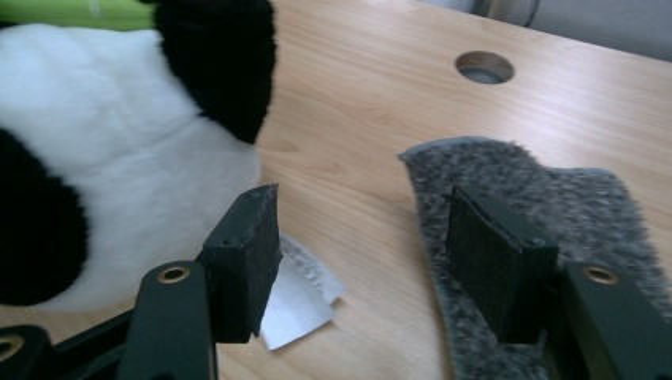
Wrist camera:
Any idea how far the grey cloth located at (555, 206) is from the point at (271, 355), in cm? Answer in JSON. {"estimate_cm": 15.3}
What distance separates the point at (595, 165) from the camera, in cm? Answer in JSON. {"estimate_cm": 22.6}
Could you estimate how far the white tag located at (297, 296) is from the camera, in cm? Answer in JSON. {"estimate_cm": 17.6}
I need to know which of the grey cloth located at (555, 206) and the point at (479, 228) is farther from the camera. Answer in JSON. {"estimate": "grey cloth located at (555, 206)"}
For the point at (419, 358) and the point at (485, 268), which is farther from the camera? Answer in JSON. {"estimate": "point at (419, 358)"}
